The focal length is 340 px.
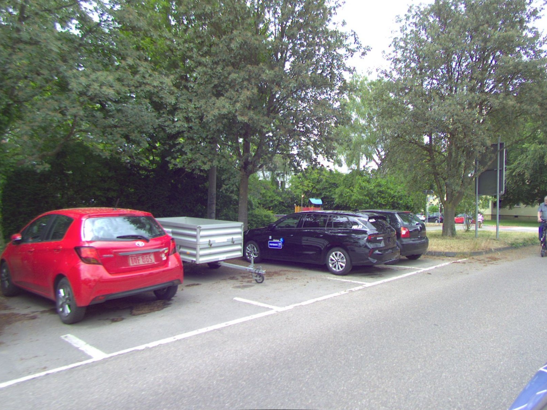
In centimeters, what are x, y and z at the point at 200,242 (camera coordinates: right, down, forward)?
(-148, 73, 690)

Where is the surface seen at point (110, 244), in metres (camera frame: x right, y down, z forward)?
(-2.22, 0.52, 4.68)

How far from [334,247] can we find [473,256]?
17.6 feet

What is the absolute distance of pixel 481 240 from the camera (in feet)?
39.5

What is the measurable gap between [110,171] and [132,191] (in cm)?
110

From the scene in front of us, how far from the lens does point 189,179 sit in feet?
52.3

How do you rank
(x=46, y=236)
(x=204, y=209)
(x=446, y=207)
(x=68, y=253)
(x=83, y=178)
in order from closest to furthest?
(x=68, y=253)
(x=46, y=236)
(x=83, y=178)
(x=446, y=207)
(x=204, y=209)

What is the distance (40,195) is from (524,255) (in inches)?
643

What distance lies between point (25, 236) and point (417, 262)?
8.89 metres

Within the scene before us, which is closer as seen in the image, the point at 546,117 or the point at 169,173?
the point at 546,117

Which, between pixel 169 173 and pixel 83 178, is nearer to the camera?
pixel 83 178

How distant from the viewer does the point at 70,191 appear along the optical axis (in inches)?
492

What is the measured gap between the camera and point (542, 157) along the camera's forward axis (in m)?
37.9

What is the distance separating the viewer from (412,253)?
8.88 meters

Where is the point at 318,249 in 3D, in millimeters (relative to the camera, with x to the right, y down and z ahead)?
(1075, 1024, 8141)

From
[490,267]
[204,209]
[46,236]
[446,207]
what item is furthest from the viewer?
[204,209]

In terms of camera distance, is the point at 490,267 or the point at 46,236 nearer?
the point at 46,236

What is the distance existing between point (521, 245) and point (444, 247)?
4.28 meters

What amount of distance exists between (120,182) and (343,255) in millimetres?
9890

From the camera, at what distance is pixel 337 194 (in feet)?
104

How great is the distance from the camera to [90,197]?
49.9ft

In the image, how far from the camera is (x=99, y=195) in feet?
44.2

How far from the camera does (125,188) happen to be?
13734 mm
